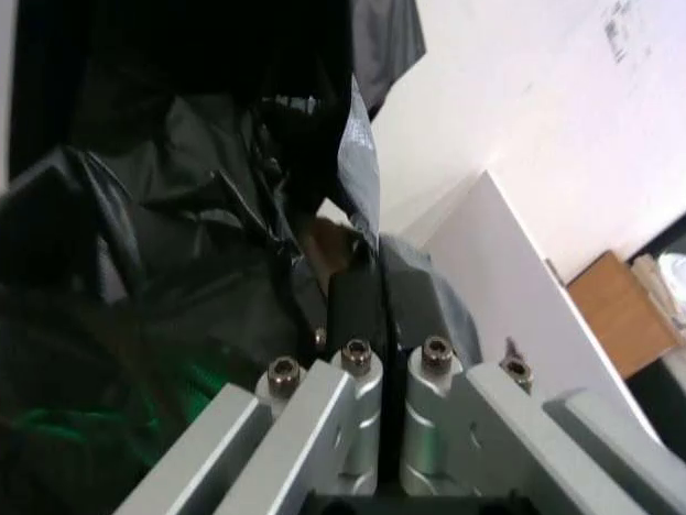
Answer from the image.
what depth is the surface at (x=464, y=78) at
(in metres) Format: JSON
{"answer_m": 0.498}

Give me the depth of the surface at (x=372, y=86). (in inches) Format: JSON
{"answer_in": 12.0}

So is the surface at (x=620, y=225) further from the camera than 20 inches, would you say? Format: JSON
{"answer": true}

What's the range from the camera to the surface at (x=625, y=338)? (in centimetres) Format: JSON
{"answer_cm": 105.4}

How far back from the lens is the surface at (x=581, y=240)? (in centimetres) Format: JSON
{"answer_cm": 114.3}

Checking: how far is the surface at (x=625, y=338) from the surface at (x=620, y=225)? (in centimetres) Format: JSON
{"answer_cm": 32.0}

